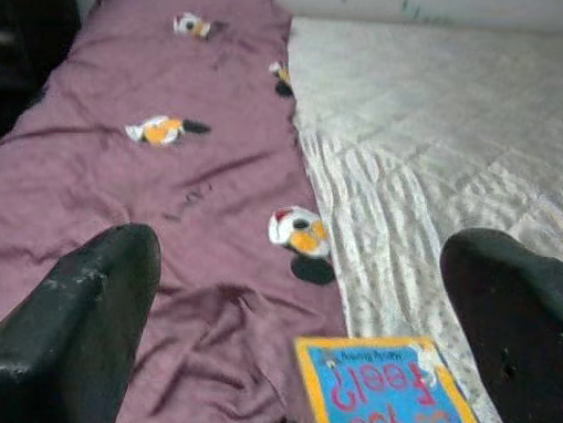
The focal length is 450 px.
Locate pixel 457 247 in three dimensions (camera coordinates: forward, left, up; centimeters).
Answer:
(9.6, -3.7, -0.8)

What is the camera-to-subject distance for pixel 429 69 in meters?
1.099

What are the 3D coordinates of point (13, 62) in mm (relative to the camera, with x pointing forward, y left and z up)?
(1061, 638, 355)

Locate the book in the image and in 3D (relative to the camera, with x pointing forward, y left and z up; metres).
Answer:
(394, 410), at (0.396, -0.100, -0.177)

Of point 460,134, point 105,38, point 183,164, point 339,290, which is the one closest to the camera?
point 339,290

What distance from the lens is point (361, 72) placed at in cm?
105.4

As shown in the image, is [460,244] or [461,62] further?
[461,62]

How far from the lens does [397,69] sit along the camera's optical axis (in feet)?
3.553

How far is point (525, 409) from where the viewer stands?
7.2 centimetres

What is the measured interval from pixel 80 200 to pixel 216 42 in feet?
2.004

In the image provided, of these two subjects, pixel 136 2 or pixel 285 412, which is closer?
pixel 285 412

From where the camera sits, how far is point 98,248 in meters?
0.079

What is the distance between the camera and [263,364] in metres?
0.373

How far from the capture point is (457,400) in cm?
42.5

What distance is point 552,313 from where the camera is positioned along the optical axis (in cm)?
6.4

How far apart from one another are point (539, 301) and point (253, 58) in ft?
3.221

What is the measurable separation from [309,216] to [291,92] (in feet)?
1.198

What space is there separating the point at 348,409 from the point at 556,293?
354mm
